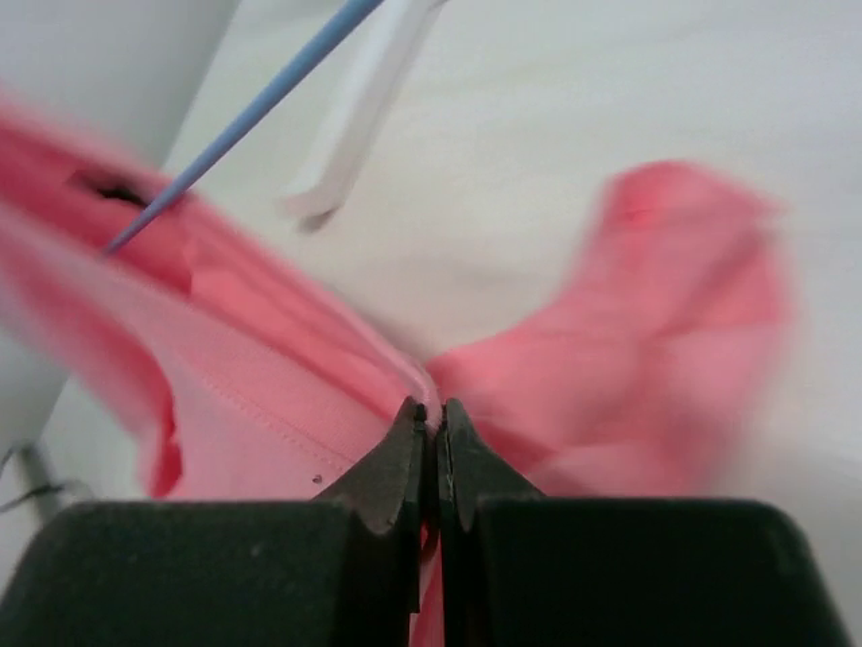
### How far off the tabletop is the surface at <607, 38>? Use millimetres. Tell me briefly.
The surface at <607, 38> is 0 millimeters above the tabletop.

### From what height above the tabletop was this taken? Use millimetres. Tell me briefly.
The camera is 174 millimeters above the tabletop.

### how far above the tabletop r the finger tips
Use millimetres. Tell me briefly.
The tool tip's height over the tabletop is 62 millimeters.

